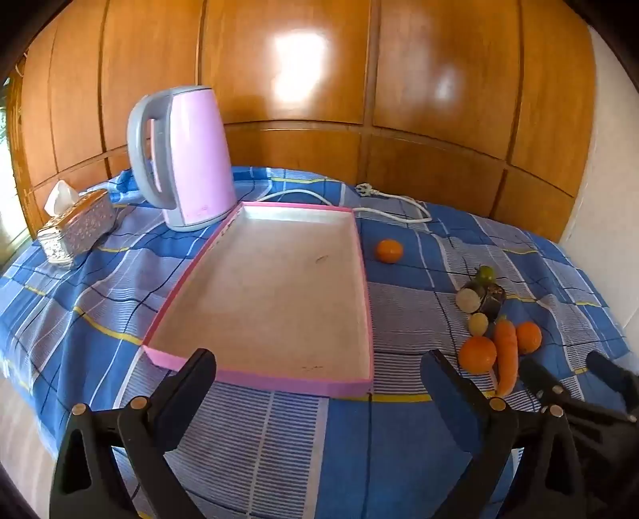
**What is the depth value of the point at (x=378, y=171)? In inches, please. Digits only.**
20.1

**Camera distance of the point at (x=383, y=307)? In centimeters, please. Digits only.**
26.1

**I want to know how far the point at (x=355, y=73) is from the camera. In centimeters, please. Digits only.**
37.1

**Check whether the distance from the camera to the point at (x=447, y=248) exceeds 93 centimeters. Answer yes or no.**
No

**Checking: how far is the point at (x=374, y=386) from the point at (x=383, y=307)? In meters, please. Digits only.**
0.099

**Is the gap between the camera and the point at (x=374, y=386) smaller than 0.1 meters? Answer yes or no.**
No

